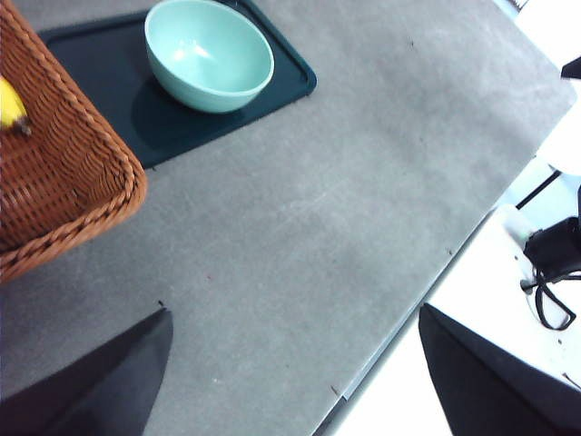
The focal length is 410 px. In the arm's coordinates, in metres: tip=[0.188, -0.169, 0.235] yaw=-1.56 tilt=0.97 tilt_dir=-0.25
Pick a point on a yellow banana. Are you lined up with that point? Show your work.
Yellow banana: at (14, 118)
Where the gripper would land if lowered straight down: (194, 415)
Gap right in the picture ~ -0.156 m
Gap up in the picture ~ 0.177 m
Picture right, in the arm's axes = (cos(yaw), sin(yaw)) = (cos(-1.56), sin(-1.56)) = (0.011, -1.000)
Picture up, in the arm's axes = (-sin(yaw), cos(yaw)) = (1.000, 0.011)
Move = gap right * picture right + gap up * picture up = -0.156 * (0.011, -1.000) + 0.177 * (1.000, 0.011) = (0.175, 0.158) m
New position = tip + move = (0.188, -0.169) + (0.175, 0.158) = (0.363, -0.011) m
Distance to move = sqrt(0.175**2 + 0.158**2) = 0.236 m
Lined up (within 0.02 m)? 0.236 >= 0.02, so no
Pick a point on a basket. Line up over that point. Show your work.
Basket: at (71, 179)
Where the gripper would land if lowered straight down: (194, 415)
Gap right in the picture ~ -0.118 m
Gap up in the picture ~ 0.157 m
Picture right, in the arm's axes = (cos(yaw), sin(yaw)) = (cos(-1.56), sin(-1.56)) = (0.011, -1.000)
Picture up, in the arm's axes = (-sin(yaw), cos(yaw)) = (1.000, 0.011)
Move = gap right * picture right + gap up * picture up = -0.118 * (0.011, -1.000) + 0.157 * (1.000, 0.011) = (0.156, 0.120) m
New position = tip + move = (0.188, -0.169) + (0.156, 0.120) = (0.344, -0.049) m
Distance to move = sqrt(0.156**2 + 0.120**2) = 0.197 m
Lined up already (within 0.02 m)? 0.197 >= 0.02, so no
